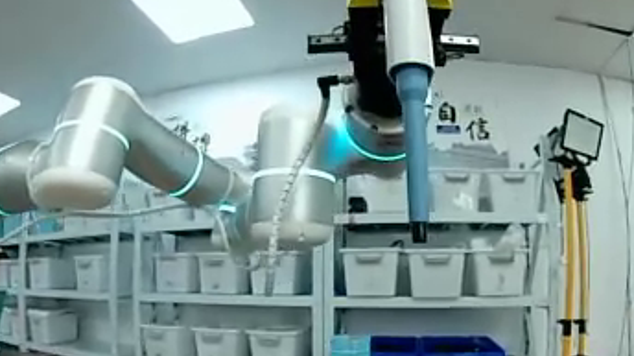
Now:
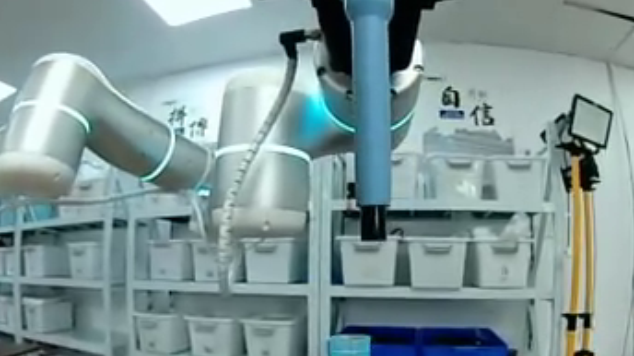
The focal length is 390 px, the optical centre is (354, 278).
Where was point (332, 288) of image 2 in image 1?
[335, 299]
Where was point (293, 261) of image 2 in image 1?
[297, 273]
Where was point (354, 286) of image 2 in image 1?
[357, 297]
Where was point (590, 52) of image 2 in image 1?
[582, 65]
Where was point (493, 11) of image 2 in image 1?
[487, 30]
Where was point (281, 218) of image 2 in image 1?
[313, 231]
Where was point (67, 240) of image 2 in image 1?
[72, 253]
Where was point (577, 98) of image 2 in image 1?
[569, 113]
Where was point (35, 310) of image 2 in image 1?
[41, 322]
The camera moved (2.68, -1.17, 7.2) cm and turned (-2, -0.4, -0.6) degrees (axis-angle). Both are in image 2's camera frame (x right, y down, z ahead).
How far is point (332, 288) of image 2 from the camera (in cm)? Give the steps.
Match in image 1: (335, 299)
Lens distortion: small
With the camera's turn undone = (335, 299) rotated by (2, 0.4, 0.6) degrees = (338, 285)
Shift in x = 338 − 332 = 6 px, too small to triangulate
Estimated depth ≈ 187.9 cm
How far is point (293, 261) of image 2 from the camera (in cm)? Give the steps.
Match in image 1: (297, 273)
Lens distortion: small
With the camera's turn undone = (297, 273) rotated by (2, 0.4, 0.6) degrees = (300, 259)
Shift in x = 300 − 293 = 7 px, too small to triangulate
Estimated depth ≈ 200.0 cm
